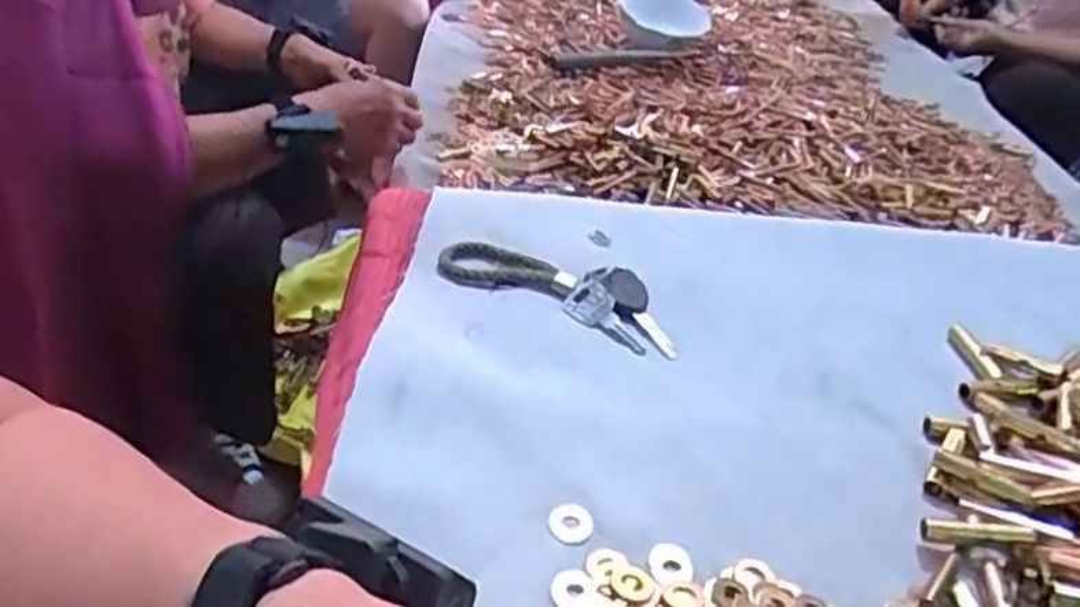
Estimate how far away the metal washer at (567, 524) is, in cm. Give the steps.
Opposite edges: (546, 523), (594, 523)
Actual size ~ 1.9 cm
Size in pixels = 594 - 546 = 48 px
Focal length ~ 870 px
Distance from the camera = focal length * actual size / size in pixels = 870 * 1.9 / 48 = 34.4 cm
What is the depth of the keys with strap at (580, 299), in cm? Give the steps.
Opposite edges: (437, 259), (677, 353)
Actual size ~ 14.3 cm
Size in pixels = sqrt((677 - 437)**2 + (353 - 259)**2) = 258 px
Distance from the camera = focal length * actual size / size in pixels = 870 * 14.3 / 258 = 48.2 cm
